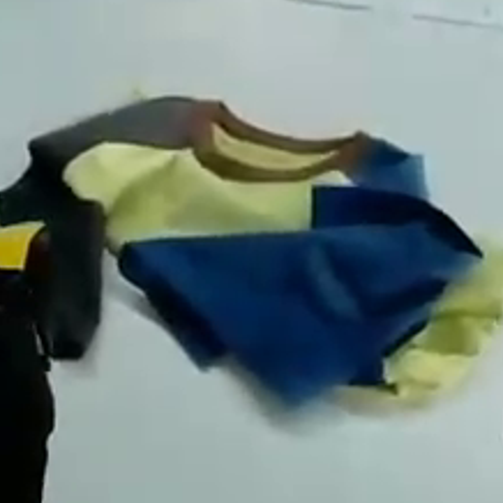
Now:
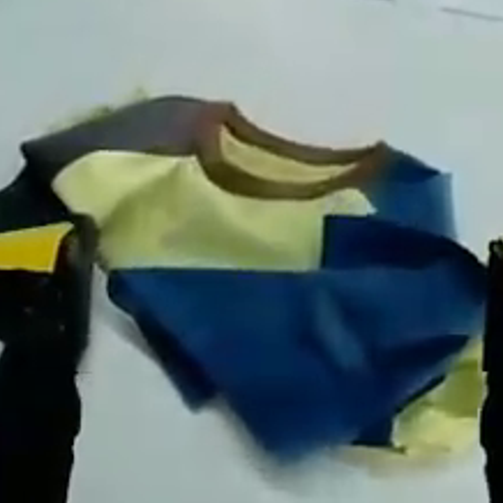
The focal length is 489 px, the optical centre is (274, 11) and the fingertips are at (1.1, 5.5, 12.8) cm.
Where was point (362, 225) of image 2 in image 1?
[347, 192]
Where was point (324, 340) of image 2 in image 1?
[317, 292]
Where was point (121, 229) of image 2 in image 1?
[126, 212]
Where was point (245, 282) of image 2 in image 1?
[245, 246]
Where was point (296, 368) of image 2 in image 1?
[294, 318]
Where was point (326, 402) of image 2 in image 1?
[323, 349]
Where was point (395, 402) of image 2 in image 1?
[384, 344]
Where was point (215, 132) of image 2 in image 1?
[208, 128]
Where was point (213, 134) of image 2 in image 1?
[206, 130]
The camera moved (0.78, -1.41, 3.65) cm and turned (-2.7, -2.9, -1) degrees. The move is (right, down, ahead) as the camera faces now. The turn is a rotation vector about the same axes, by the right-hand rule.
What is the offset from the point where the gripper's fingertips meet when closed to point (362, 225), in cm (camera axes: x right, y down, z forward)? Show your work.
In image 1: (347, 192)
Lens distortion: too large to triangulate
Depth by eye: about 21.0 cm
Right of the camera: about 4.1 cm
Down from the camera: about 10.0 cm
Offset = (right, down, depth) - fingertips = (4.1, 10.0, 21.0) - (1.1, 5.5, 12.8) = (3.0, 4.5, 8.2) cm
Would the fingertips close on that exact spot? no
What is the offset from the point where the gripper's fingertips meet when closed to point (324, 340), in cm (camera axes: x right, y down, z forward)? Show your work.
In image 1: (317, 292)
Lens distortion: too large to triangulate
Depth by eye: about 16.9 cm
Right of the camera: about 2.0 cm
Down from the camera: about 13.6 cm
Offset = (right, down, depth) - fingertips = (2.0, 13.6, 16.9) - (1.1, 5.5, 12.8) = (0.9, 8.1, 4.1) cm
Would the fingertips close on that exact spot? no
